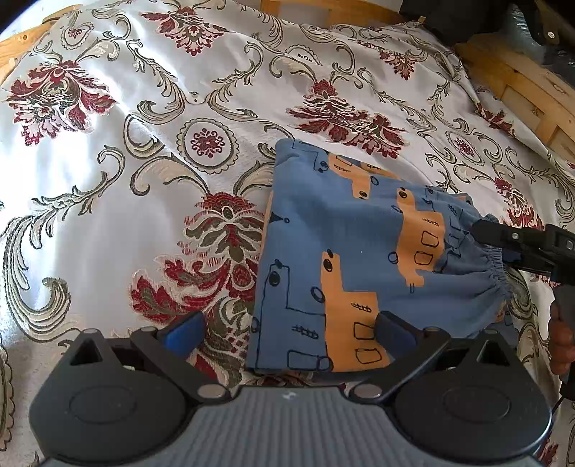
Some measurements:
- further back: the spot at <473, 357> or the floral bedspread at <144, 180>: the floral bedspread at <144, 180>
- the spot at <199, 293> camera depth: 16.3 centimetres
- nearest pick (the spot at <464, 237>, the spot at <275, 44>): the spot at <464, 237>
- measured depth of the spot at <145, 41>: 25.1 centimetres
